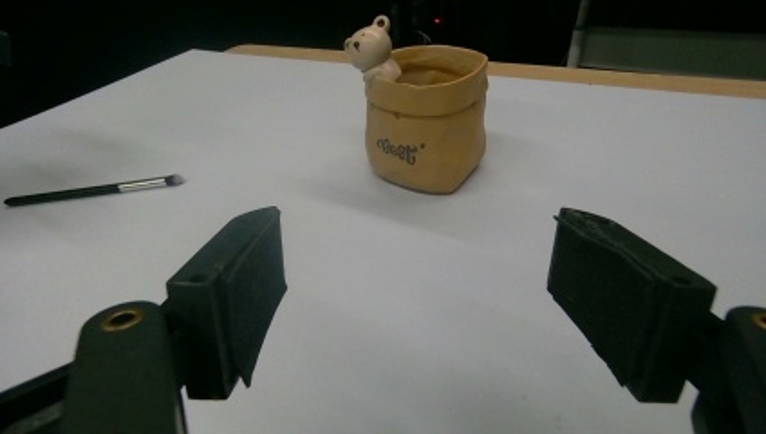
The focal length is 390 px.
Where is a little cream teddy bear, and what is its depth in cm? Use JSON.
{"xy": [367, 44], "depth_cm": 22.9}
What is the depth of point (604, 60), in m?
1.45
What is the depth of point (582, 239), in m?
0.09
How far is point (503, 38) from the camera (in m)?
1.55
